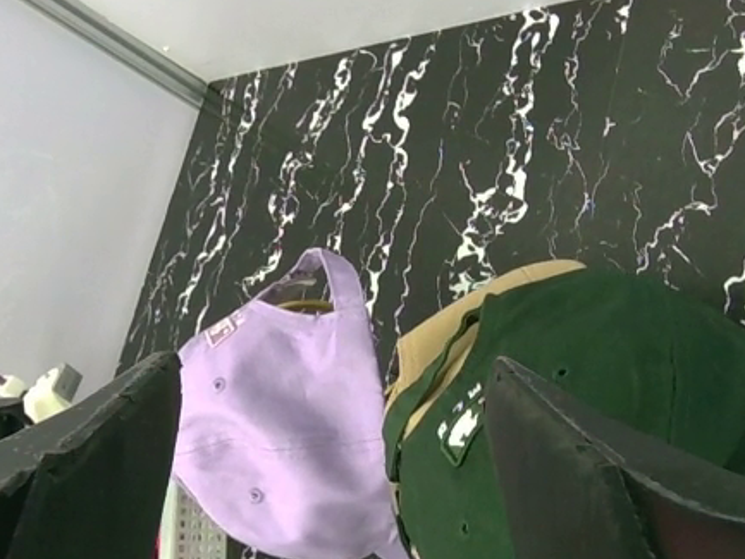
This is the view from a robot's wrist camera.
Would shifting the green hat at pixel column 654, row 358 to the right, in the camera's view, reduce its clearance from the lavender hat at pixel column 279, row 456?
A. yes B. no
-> B
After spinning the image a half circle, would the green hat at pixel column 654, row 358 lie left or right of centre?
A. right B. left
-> B
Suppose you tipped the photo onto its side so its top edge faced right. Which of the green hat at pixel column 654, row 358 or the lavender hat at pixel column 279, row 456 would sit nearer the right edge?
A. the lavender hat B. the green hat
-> B
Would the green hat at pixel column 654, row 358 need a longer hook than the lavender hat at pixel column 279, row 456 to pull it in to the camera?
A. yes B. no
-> B
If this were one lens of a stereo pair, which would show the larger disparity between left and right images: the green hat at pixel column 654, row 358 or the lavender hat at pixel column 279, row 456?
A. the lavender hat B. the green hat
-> B
